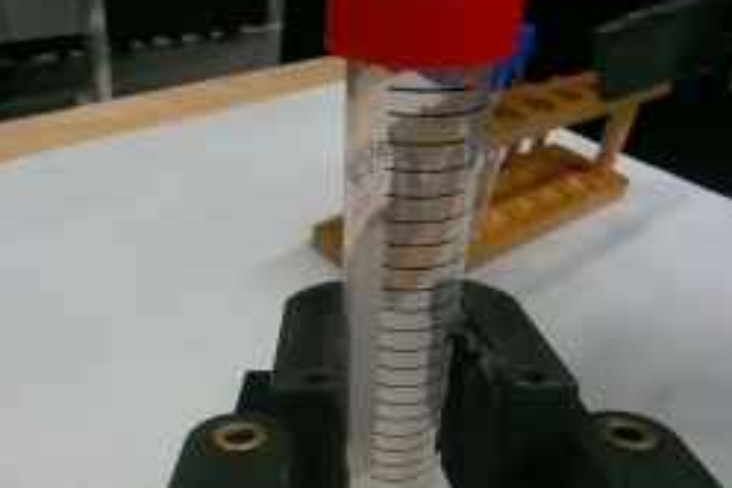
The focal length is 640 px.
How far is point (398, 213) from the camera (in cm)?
7.2
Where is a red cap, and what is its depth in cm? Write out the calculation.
Location: (418, 13)
Endpoints: (327, 14), (521, 14)
Apparent size = 521 - 327 = 194 px
Real size ~ 2.0 cm
Depth = focal length * real size / apparent size = 640 * 2.0 / 194 = 6.6 cm
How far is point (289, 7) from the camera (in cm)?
147.5
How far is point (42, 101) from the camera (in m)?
1.884
